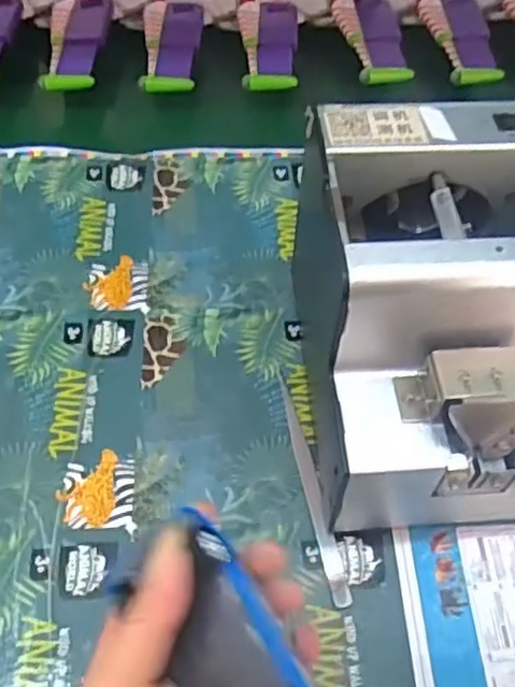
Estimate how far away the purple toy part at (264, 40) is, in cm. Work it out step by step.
Edges: (267, 1), (267, 91)
Physical size ≈ 7.6 cm
Size in the image = 91 - 1 = 90 px
Focal length ≈ 710 px
Depth = focal length · physical size / size in the image = 710 · 7.6 / 90 = 60.0 cm
